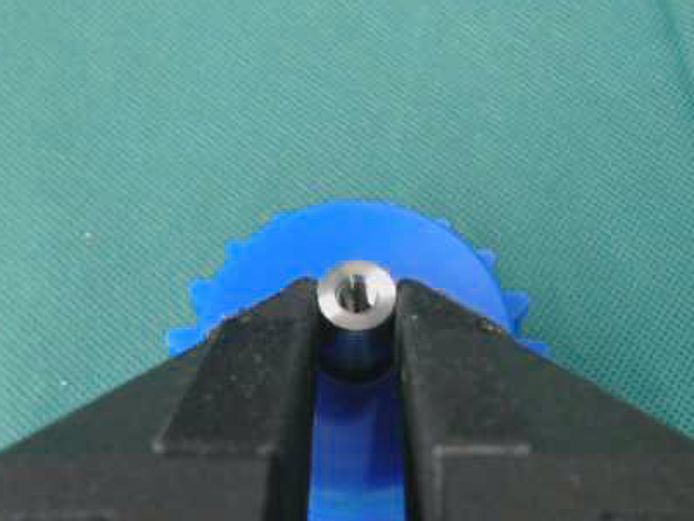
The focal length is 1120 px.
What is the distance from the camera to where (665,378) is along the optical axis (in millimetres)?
214

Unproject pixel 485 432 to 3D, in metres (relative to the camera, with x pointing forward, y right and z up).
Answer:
(0.101, 0.013, -0.016)

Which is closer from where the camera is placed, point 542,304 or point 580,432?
point 580,432

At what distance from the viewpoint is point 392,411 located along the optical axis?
0.16 m

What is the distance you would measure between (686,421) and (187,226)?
10.5cm

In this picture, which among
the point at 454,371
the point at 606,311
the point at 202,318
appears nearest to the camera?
the point at 454,371

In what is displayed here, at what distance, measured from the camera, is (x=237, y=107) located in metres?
0.24

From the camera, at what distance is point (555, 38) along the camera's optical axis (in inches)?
9.81

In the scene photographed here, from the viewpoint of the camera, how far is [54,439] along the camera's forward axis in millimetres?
99

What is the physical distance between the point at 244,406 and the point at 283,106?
0.467 ft

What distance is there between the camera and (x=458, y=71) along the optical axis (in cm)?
24.5

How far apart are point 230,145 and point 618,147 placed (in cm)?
8.2

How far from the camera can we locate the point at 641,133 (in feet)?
0.78

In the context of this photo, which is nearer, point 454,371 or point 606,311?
point 454,371

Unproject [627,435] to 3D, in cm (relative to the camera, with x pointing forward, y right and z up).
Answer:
(10.0, 2.5, -1.6)

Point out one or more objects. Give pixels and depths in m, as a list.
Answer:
- shaft (358, 292): 0.148 m
- gear (359, 418): 0.160 m

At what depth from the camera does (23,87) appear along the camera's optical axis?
244mm

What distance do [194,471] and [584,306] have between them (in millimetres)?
141
